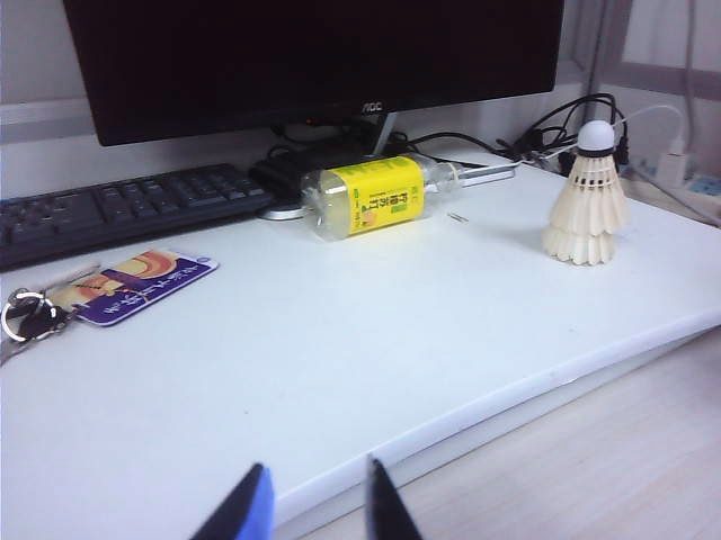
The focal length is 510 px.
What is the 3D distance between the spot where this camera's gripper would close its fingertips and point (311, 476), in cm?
15.9

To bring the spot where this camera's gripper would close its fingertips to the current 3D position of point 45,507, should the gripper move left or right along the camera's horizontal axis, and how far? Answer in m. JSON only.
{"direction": "left", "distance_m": 0.134}

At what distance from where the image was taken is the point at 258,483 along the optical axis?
8.8 centimetres

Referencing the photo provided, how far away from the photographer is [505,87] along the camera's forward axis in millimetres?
649

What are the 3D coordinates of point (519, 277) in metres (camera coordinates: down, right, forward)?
(0.005, 0.121, 0.412)

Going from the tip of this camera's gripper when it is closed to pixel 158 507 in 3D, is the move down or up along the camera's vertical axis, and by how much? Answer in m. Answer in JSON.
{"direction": "down", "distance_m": 0.066}

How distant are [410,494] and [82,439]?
0.18 metres

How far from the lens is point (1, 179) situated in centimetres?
50.9

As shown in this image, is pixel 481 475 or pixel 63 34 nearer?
pixel 481 475

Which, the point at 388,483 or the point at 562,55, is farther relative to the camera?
the point at 562,55

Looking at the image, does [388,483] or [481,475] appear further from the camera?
[481,475]

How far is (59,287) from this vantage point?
0.39 meters

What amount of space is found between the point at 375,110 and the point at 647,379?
379 millimetres

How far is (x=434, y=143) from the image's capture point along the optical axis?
2.446ft

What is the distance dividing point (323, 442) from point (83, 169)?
442mm

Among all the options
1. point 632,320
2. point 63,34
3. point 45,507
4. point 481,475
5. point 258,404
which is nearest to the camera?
point 45,507

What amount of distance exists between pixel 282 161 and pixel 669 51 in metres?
0.61

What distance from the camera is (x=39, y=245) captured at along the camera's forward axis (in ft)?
1.37

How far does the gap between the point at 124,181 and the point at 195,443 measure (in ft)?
1.23

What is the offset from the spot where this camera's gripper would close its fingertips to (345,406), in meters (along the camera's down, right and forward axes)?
(0.037, -0.004, 0.187)

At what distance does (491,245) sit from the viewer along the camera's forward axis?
46.4 centimetres

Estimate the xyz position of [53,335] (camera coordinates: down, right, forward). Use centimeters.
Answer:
(4.3, -21.0, 34.0)

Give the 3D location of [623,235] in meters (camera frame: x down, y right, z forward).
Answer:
(-0.034, 0.238, 0.483)

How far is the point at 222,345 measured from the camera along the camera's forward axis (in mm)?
331

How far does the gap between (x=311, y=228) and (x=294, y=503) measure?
301 millimetres

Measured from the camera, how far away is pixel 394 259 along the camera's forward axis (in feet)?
1.45

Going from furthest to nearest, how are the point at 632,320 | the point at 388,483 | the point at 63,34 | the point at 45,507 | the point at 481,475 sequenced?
the point at 63,34
the point at 632,320
the point at 481,475
the point at 45,507
the point at 388,483
